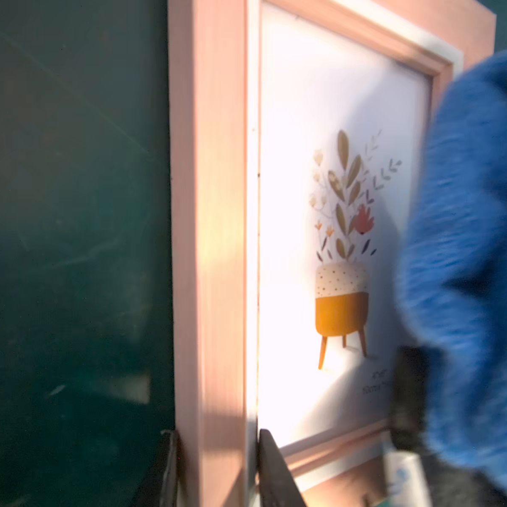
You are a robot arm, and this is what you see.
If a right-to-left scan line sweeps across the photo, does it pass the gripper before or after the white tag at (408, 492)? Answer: after
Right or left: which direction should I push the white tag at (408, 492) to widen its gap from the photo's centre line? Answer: right
